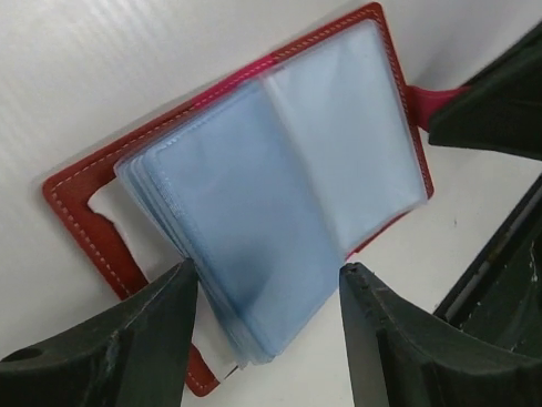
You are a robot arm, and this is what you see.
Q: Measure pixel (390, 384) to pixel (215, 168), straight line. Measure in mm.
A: 95 millimeters.
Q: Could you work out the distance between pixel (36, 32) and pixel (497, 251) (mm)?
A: 293 millimeters.
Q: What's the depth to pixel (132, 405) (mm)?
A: 83 millimeters.
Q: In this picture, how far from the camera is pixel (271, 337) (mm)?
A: 167 millimeters.
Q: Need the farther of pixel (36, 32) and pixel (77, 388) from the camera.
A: Pixel (36, 32).
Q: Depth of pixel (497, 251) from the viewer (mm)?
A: 295 millimeters.
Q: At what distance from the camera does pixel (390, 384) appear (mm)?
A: 76 millimeters.
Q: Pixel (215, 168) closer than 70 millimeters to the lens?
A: No.
